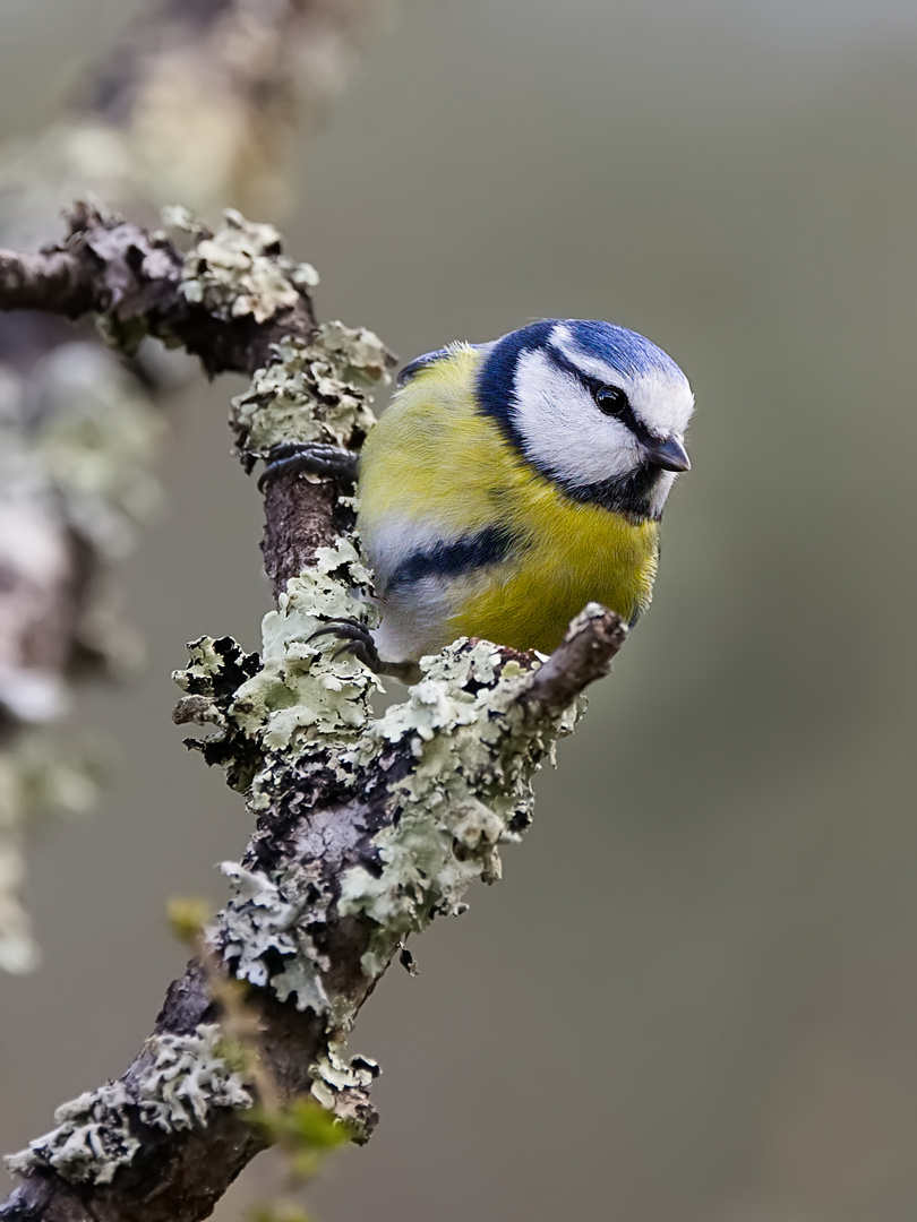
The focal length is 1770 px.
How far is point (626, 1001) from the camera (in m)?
0.38
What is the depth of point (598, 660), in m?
0.20
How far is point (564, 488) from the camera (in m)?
0.28
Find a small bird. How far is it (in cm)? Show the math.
Location: (521, 485)
Edges: (375, 642), (656, 346)
Size in pixels = √((656 - 375)² + (642 - 346)²) = 408 px
Physical size ≈ 6.6 cm
Depth = focal length × physical size / size in pixels = 1770 × 6.6 / 408 = 28.6 cm
